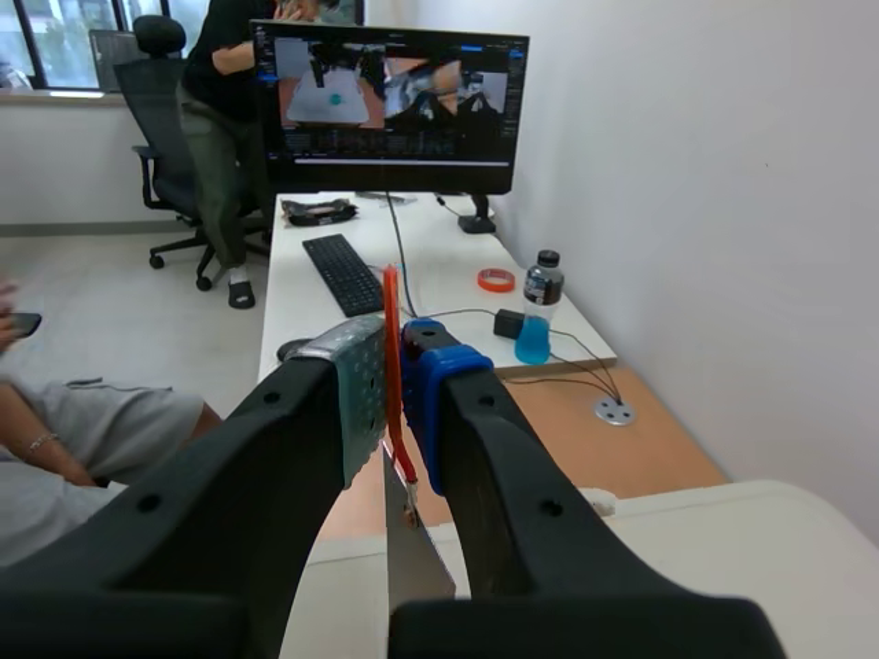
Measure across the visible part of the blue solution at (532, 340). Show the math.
Real size ~ 9.3 cm
Edge pixels: (532, 316), (532, 364)
Size in the image = 364 - 316 = 48 px
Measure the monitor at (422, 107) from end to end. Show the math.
Real size ~ 58.4 cm
Edge pixels: (260, 106), (520, 109)
Size in the image = sqrt((520 - 260)**2 + (109 - 106)**2) = 260 px
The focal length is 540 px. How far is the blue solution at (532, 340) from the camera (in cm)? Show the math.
Depth = focal length * real size / size in the image = 540 * 9.3 / 48 = 104.6 cm
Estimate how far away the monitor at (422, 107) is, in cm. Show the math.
Depth = focal length * real size / size in the image = 540 * 58.4 / 260 = 121.3 cm
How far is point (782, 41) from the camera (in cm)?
68.0
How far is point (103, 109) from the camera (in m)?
2.671
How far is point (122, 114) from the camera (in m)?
2.691
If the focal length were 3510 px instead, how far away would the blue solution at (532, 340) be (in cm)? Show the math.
Depth = focal length * real size / size in the image = 3510 * 9.3 / 48 = 680.1 cm
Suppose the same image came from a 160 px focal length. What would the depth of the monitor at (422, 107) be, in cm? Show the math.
Depth = focal length * real size / size in the image = 160 * 58.4 / 260 = 35.9 cm
